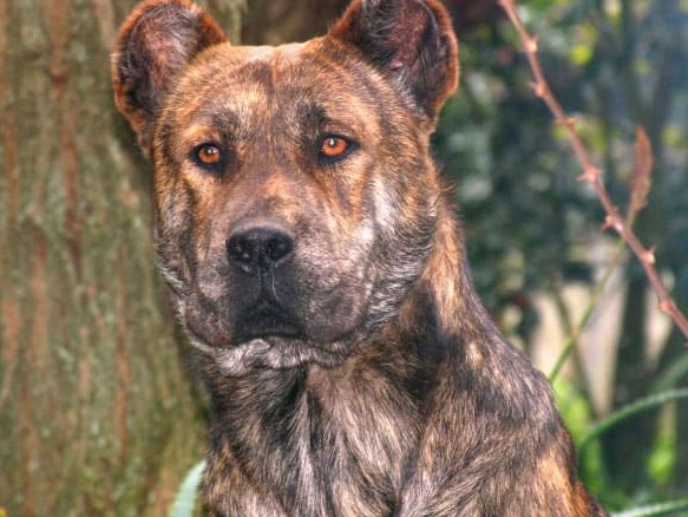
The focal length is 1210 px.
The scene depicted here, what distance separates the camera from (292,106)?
277cm

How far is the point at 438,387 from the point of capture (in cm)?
272

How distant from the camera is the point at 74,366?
3.97 meters

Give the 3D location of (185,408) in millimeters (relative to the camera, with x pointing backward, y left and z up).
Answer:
(-4095, 539, -513)

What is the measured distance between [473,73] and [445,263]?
496cm

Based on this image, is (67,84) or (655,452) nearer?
(67,84)

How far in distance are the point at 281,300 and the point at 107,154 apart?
1.51 meters

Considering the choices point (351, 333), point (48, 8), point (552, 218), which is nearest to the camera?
point (351, 333)

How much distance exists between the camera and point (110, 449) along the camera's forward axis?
157 inches

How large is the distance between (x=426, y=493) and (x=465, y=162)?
16.4 feet

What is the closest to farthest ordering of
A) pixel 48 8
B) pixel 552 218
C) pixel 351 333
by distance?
1. pixel 351 333
2. pixel 48 8
3. pixel 552 218

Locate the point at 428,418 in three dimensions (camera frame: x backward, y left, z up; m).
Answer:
(-2.70, -0.19, -0.36)

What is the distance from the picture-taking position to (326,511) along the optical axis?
272 cm

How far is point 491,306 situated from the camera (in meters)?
7.32

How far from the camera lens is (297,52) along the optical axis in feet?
9.65

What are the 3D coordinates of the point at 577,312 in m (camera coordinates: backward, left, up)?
(-12.45, -2.39, -0.55)

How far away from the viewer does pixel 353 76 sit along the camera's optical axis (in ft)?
9.54

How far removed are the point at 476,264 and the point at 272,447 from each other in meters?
4.53

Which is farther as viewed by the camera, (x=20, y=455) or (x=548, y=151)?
(x=548, y=151)

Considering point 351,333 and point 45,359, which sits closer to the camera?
point 351,333

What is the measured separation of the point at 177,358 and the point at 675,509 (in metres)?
1.68

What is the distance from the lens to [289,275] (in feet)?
8.62

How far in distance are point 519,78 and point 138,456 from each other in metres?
4.17
